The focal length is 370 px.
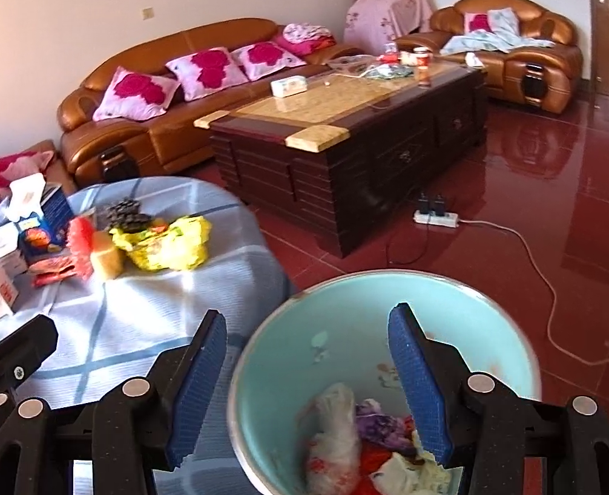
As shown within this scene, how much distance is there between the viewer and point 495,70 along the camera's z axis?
2.121 m

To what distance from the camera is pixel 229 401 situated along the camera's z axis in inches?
9.50

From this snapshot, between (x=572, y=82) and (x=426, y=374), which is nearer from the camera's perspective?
(x=426, y=374)

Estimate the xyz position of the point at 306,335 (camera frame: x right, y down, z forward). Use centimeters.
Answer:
(0.1, 7.9, 33.1)

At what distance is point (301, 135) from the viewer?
3.610ft

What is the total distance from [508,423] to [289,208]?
1352mm

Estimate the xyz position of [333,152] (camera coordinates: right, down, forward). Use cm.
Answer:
(8.7, -28.5, 109.6)

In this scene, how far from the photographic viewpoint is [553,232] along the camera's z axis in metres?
1.178

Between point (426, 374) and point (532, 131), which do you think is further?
point (532, 131)

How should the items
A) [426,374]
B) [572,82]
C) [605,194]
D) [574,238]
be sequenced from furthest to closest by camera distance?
[572,82], [605,194], [574,238], [426,374]

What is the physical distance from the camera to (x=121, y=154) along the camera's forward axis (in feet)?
5.939

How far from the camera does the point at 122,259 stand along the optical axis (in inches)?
14.36

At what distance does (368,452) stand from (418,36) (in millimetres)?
3278

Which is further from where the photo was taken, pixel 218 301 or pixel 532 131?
pixel 532 131

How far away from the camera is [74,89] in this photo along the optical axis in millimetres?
2208

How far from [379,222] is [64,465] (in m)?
1.383

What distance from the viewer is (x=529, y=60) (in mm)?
1933

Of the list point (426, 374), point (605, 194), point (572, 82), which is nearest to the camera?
point (426, 374)

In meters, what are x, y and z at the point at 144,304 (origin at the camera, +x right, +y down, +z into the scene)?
(-0.143, 0.053, 0.314)

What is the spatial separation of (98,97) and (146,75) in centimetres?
36.2

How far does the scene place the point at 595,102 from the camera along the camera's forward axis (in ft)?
7.365

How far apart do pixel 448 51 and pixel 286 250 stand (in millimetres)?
2060

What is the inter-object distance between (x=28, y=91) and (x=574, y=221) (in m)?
3.310
